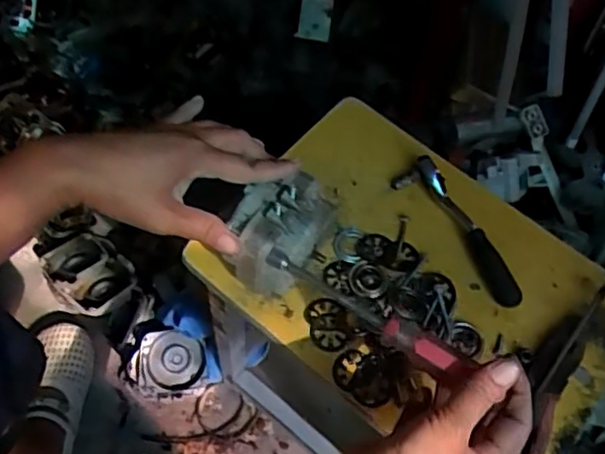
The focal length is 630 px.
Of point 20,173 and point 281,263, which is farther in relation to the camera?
point 281,263

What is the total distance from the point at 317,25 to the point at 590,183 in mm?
553

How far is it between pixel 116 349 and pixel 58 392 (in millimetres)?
108

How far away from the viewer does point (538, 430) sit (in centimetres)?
45.4

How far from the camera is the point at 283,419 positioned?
2.657 ft

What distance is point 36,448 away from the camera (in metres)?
0.76

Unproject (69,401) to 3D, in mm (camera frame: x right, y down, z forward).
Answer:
(-301, 225, 809)

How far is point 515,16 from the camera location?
0.96 metres

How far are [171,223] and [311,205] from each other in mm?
103

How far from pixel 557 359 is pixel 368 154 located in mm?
234

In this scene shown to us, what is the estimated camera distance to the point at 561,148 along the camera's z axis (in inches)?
40.43

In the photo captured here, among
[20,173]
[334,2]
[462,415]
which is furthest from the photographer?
[334,2]

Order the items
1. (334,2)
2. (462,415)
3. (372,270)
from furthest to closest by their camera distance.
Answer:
(334,2)
(372,270)
(462,415)

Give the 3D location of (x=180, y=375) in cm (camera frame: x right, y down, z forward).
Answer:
(-16.1, 19.5, 82.7)

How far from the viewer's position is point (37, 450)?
2.490ft

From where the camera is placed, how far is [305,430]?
0.81m

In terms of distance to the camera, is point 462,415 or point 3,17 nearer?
point 462,415

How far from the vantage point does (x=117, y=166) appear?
40.8cm

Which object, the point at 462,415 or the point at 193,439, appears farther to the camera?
the point at 193,439

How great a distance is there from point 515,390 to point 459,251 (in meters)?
0.17

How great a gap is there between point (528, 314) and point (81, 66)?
2.784ft

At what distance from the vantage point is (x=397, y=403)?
18.54 inches

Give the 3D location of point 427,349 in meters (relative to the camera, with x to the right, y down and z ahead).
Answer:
(0.078, 0.077, 0.393)
